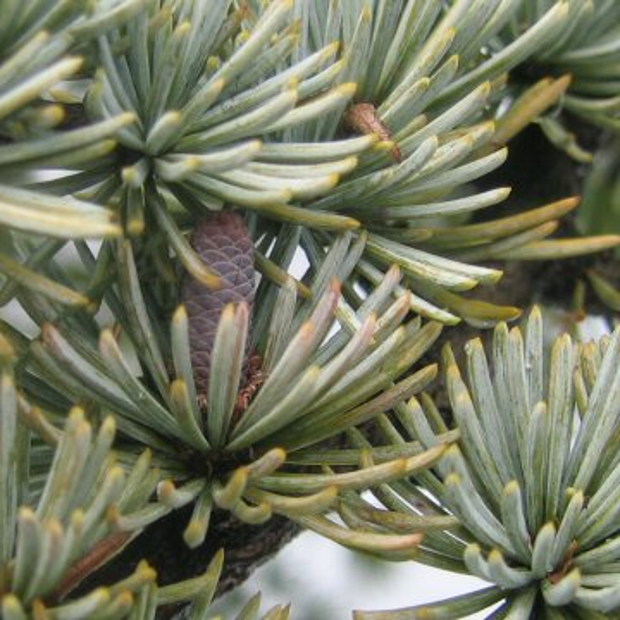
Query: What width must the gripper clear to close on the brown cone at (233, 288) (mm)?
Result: About 6 mm across.
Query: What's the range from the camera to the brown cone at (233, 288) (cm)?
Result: About 16.6 cm from the camera.
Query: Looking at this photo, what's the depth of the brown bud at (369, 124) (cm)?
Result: Estimated at 17.4 cm.
